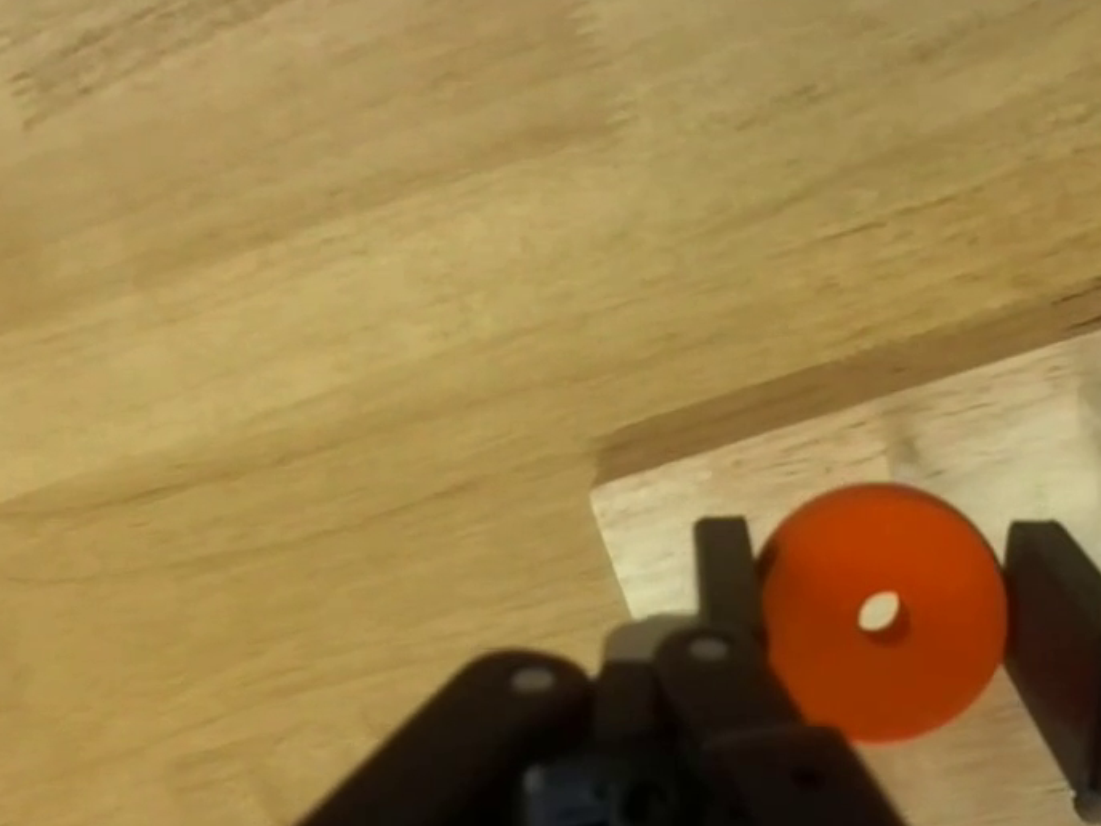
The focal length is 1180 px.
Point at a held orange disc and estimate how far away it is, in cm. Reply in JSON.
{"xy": [944, 619], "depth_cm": 16.2}
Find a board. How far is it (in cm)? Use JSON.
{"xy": [997, 433], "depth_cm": 24.4}
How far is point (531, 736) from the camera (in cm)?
11.0
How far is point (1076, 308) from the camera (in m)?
0.247
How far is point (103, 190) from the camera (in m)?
0.272
